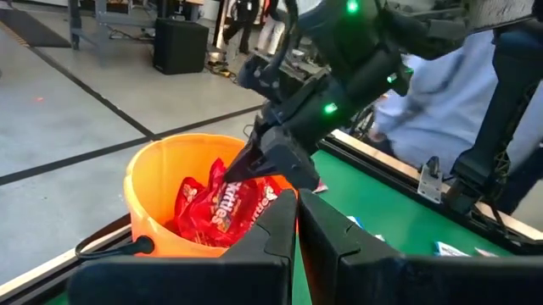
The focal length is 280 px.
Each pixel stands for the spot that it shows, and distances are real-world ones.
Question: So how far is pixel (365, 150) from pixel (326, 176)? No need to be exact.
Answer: About 227 mm.

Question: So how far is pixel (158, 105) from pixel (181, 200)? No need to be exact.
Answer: About 2494 mm.

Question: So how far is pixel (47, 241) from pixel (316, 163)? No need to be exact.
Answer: About 1259 mm.

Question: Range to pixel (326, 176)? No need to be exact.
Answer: 603 mm.

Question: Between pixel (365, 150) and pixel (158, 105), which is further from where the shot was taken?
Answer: It's pixel (158, 105).

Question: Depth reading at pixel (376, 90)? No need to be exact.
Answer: 245 mm or so.

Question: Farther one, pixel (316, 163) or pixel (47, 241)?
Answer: Pixel (47, 241) is further.

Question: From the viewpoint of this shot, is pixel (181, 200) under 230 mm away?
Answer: No.

